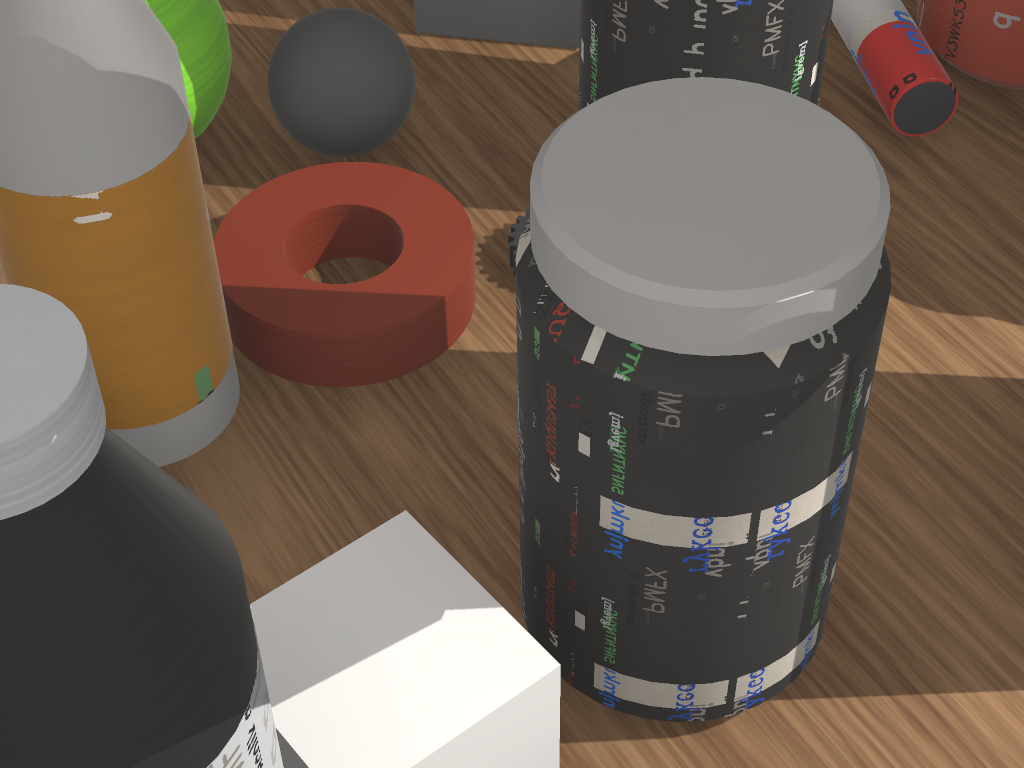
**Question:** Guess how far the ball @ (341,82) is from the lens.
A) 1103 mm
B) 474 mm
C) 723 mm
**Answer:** B)

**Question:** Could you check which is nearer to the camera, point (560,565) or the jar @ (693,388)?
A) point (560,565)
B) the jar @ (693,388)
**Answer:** B)

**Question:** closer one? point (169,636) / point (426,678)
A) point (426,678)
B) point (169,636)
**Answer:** B)

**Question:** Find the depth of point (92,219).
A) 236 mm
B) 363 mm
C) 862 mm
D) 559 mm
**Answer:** B)

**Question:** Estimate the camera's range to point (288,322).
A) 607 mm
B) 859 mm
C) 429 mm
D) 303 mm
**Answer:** C)

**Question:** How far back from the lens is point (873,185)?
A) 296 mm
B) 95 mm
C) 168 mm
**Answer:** A)

